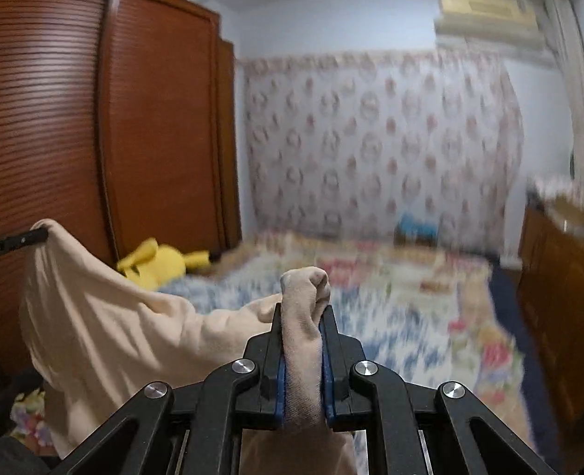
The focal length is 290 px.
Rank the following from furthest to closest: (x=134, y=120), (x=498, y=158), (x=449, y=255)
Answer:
(x=498, y=158) > (x=449, y=255) > (x=134, y=120)

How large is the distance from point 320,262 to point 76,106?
1324 mm

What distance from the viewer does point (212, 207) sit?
1551 millimetres

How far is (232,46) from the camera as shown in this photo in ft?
7.104

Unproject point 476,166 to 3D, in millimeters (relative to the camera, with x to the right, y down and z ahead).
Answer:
(1346, -521, 1735)

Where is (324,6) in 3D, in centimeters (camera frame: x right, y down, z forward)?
(25.7, -194.9, 183.2)

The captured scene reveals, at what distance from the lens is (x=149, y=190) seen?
3.712 ft

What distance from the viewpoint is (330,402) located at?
6.8cm

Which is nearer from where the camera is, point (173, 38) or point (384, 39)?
point (173, 38)

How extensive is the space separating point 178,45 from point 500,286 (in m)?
1.944

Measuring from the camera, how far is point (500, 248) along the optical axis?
179.2cm

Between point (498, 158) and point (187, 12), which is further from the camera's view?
point (498, 158)

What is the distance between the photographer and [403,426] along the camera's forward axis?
0.050 metres

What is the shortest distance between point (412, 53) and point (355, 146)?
89.5cm

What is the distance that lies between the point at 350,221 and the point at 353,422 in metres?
2.289

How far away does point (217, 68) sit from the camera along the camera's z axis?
138.3 cm

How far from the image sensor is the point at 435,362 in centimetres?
38.8

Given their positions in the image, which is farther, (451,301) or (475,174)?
(475,174)

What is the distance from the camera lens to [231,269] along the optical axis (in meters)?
1.279

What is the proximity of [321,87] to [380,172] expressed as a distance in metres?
0.832

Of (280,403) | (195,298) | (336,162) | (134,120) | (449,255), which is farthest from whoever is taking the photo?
(336,162)

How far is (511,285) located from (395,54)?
5.838 feet

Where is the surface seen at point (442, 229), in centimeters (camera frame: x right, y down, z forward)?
(114.8, -6.4, 197.4)
